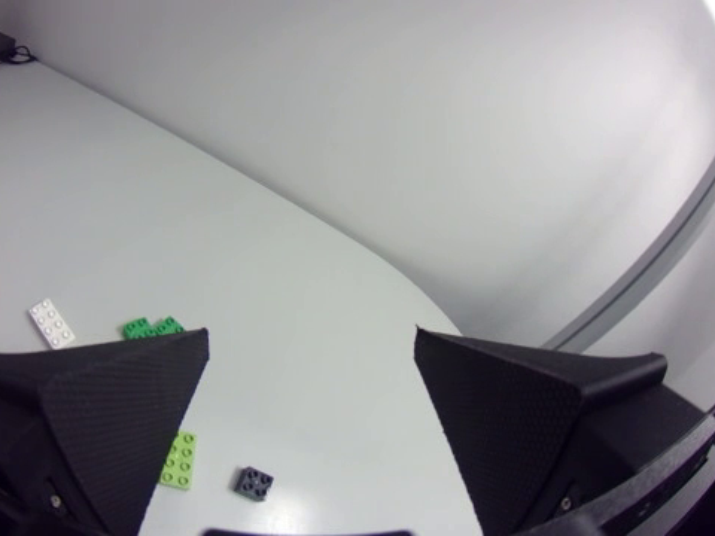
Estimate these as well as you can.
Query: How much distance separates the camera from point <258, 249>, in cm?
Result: 56.6 centimeters.
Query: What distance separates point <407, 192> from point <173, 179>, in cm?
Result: 47.6 centimeters.
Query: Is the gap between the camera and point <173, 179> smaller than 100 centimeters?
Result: Yes.
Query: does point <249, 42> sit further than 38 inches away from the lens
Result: No.
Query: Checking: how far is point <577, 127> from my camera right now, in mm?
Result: 570 millimeters.
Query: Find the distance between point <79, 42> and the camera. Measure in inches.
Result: 19.4 inches.
